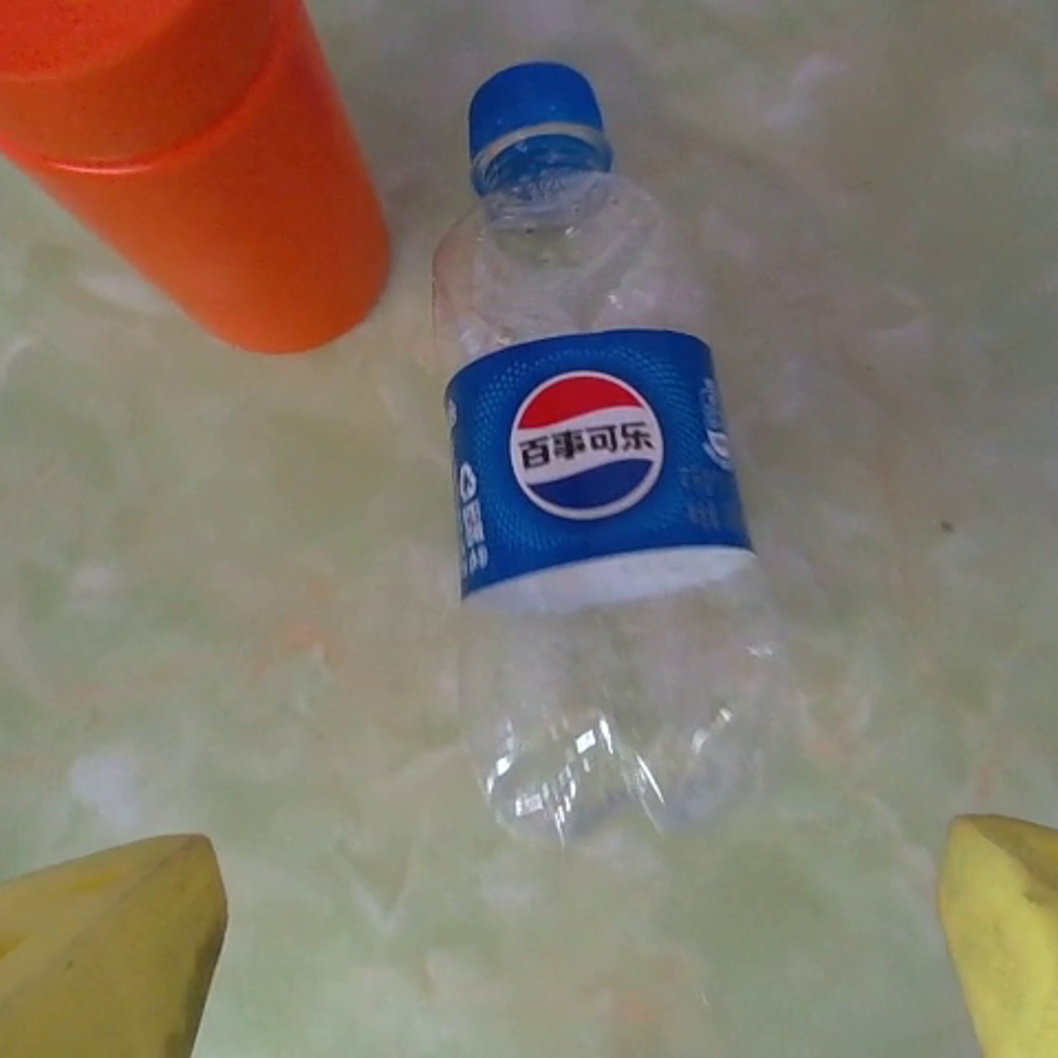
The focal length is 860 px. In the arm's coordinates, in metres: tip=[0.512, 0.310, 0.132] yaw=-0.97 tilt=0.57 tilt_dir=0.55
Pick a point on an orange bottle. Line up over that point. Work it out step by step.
Orange bottle: at (162, 155)
Spot straight below the gripper: (562, 756)
Error right in the picture ≈ -0.056 m
Error up in the picture ≈ 0.093 m
Picture right, in the arm's axes = (cos(yaw), sin(yaw)) = (cos(-0.97), sin(-0.97)) = (0.565, -0.825)
Picture up, in the arm's axes = (-sin(yaw), cos(yaw)) = (0.825, 0.565)
Move = error right × picture right + error up × picture up = -0.056 × (0.565, -0.825) + 0.093 × (0.825, 0.565) = (0.045, 0.099) m
Target = tip + move = (0.512, 0.310) + (0.045, 0.099) = (0.557, 0.409) m
Length of the move = √(0.045² + 0.099²) = 0.109 m
Lined up to begin with (within 0.02 m)? 0.109 ≥ 0.02, so no
